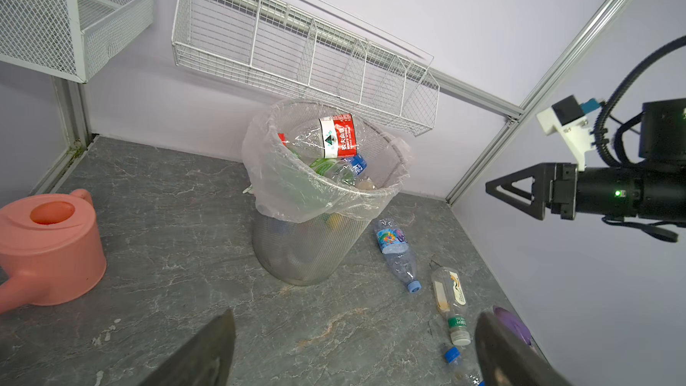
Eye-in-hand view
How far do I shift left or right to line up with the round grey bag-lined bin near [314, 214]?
Probably 4.7 cm to the left.
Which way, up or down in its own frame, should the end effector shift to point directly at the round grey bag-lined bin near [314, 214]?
You'd move down.
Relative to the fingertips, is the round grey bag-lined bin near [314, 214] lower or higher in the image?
The round grey bag-lined bin near [314, 214] is higher in the image.
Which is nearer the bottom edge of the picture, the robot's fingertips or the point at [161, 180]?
The robot's fingertips are nearer the bottom of the picture than the point at [161, 180].
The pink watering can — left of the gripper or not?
Yes.
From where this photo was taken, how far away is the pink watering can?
Approximately 31.9 cm.
